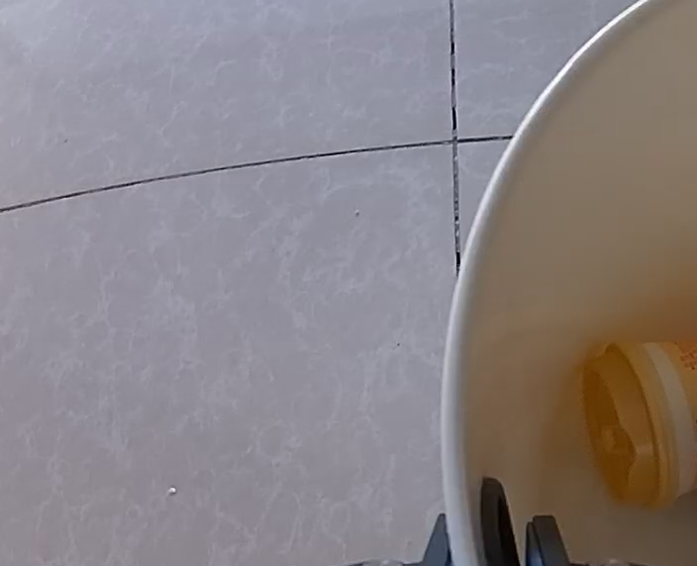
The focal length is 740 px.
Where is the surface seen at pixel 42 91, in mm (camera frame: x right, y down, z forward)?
(-254, -156, 553)

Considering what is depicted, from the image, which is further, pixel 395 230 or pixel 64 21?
pixel 64 21

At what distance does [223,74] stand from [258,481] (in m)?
0.277

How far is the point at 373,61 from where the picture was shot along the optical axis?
47.8 centimetres

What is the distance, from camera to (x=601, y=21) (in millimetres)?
450

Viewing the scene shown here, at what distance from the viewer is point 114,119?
20.49 inches

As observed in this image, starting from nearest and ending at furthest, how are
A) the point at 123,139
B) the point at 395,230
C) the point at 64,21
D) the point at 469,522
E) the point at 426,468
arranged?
the point at 469,522
the point at 426,468
the point at 395,230
the point at 123,139
the point at 64,21

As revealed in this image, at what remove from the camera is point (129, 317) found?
18.27 inches

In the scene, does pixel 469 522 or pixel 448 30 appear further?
pixel 448 30

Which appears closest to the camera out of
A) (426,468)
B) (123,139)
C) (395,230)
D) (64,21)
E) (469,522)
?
(469,522)

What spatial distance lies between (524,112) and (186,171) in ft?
0.728

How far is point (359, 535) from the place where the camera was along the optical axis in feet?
1.266

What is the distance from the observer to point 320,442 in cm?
40.7

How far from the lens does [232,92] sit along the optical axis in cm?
49.9

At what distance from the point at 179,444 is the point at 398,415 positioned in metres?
0.134

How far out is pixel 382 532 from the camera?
38.3 cm

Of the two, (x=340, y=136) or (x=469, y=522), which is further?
(x=340, y=136)

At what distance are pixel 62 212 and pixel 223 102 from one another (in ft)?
0.453

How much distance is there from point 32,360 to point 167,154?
166mm

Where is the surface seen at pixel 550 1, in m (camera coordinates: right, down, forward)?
(0.128, -0.193, 0.463)

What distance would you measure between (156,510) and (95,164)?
0.245 metres

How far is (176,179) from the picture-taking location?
48.7 centimetres

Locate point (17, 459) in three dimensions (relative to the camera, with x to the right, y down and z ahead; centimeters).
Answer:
(-22.9, 11.1, 45.6)
